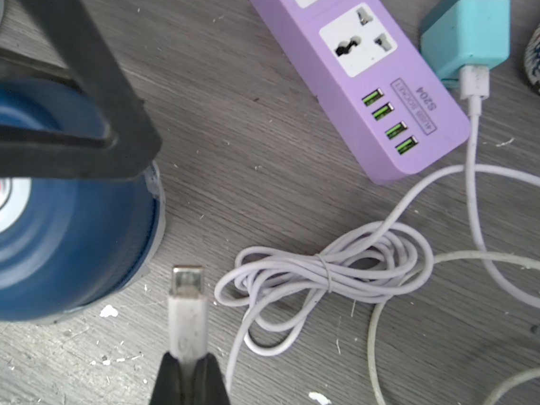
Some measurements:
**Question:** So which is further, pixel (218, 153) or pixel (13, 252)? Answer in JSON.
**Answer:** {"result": "pixel (218, 153)"}

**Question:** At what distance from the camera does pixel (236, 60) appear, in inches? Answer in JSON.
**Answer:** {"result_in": 8.5}

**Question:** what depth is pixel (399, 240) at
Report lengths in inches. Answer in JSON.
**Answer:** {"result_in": 8.0}

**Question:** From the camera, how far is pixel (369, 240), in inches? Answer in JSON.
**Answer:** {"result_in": 7.5}

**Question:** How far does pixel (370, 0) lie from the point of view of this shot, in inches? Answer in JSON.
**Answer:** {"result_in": 7.8}

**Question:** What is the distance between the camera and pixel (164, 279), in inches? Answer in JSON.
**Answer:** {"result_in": 7.7}

